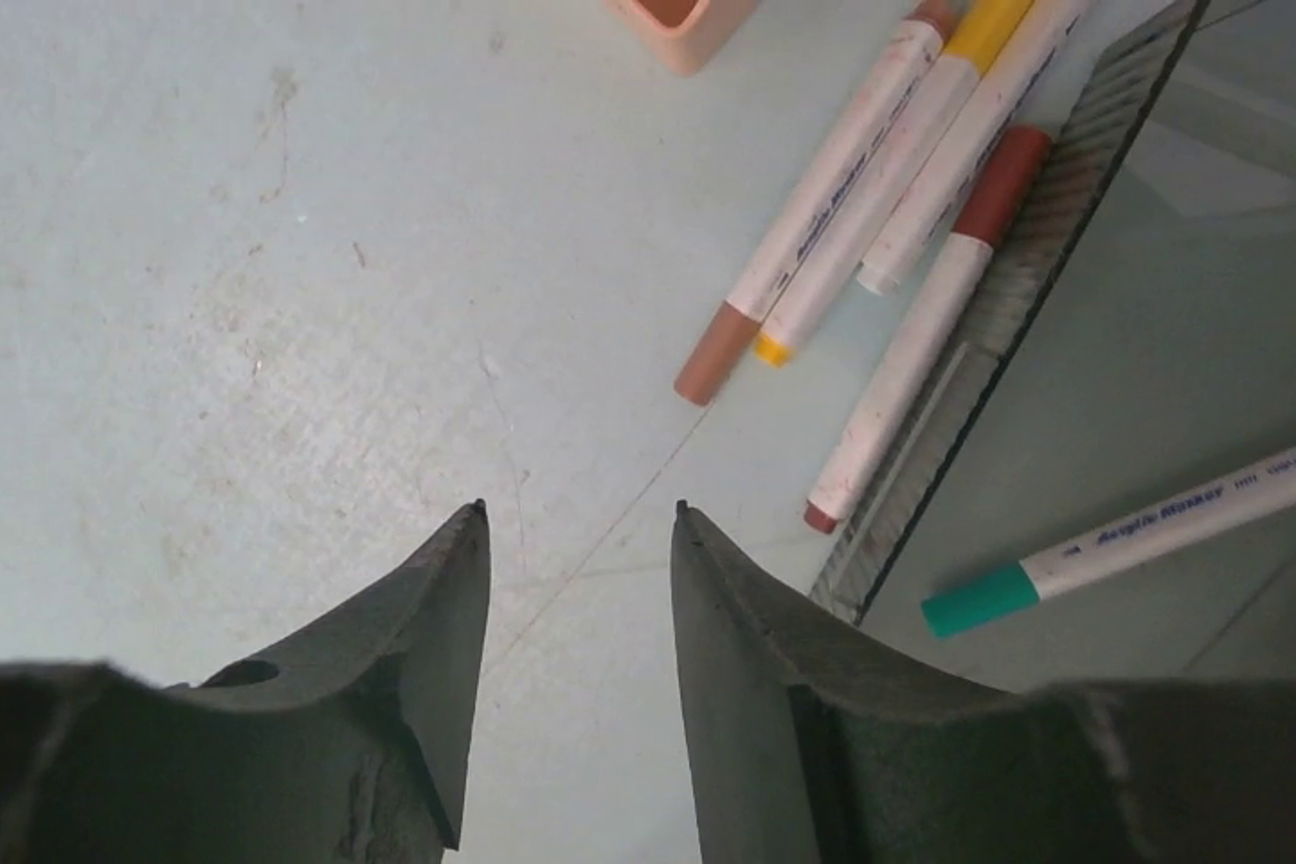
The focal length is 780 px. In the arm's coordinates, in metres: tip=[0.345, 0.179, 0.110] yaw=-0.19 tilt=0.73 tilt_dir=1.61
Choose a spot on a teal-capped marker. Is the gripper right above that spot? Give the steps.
Teal-capped marker: pixel (998, 594)
Spot straight below the gripper: (643, 428)
Error right in the picture ≈ 0.106 m
Error up in the picture ≈ -0.044 m
Picture right, in the arm's axes = (cos(yaw), sin(yaw)) = (cos(-0.19), sin(-0.19)) = (0.982, -0.189)
Picture up, in the arm's axes = (-sin(yaw), cos(yaw)) = (0.189, 0.982)
Move = error right × picture right + error up × picture up = 0.106 × (0.982, -0.189) + (-0.044) × (0.189, 0.982) = (0.096, -0.063) m
Goal = tip + move = (0.345, 0.179) + (0.096, -0.063) = (0.441, 0.116) m
Length of the move = √(0.096² + (-0.063)²) = 0.115 m
Lined up (within 0.02 m)? 0.115 ≥ 0.02, so no
